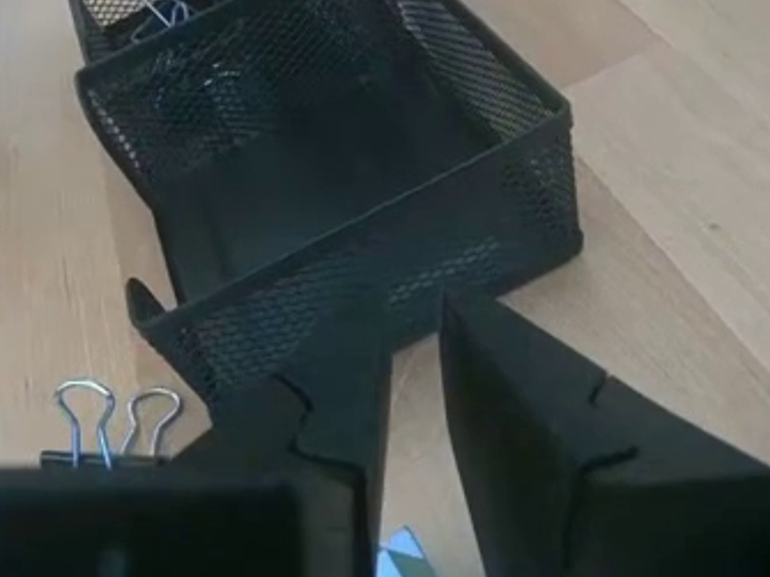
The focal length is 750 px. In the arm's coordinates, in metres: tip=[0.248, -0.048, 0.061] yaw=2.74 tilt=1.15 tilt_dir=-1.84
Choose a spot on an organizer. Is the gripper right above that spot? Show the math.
Organizer: at (332, 129)
Spot straight below the gripper: (498, 517)
Error right in the picture: about -0.038 m
Error up in the picture: about 0.130 m
Picture right, in the arm's axes = (cos(yaw), sin(yaw)) = (cos(2.74), sin(2.74)) = (-0.920, 0.391)
Picture up, in the arm's axes = (-sin(yaw), cos(yaw)) = (-0.391, -0.920)
Move = error right * picture right + error up * picture up = -0.038 * (-0.920, 0.391) + 0.130 * (-0.391, -0.920) = (-0.016, -0.134) m
Target = tip + move = (0.248, -0.048) + (-0.016, -0.134) = (0.232, -0.182) m
Length of the move = sqrt((-0.016)^2 + (-0.134)^2) = 0.135 m
Lined up (within 0.02 m)? 0.135 >= 0.02, so no
